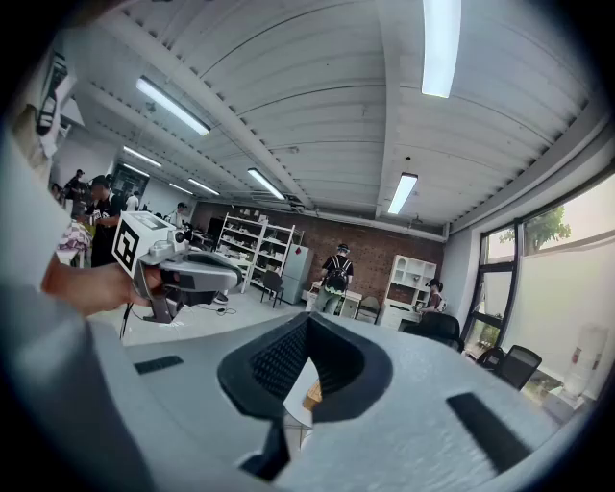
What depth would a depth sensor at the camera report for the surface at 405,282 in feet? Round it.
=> 8
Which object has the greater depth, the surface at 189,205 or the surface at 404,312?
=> surface at 189,205
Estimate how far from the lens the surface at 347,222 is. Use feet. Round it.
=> 10
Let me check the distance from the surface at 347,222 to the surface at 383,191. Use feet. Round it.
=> 4
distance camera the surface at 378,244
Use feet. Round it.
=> 9
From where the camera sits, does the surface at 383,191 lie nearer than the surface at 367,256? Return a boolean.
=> true
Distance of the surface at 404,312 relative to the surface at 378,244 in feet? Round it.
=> 5
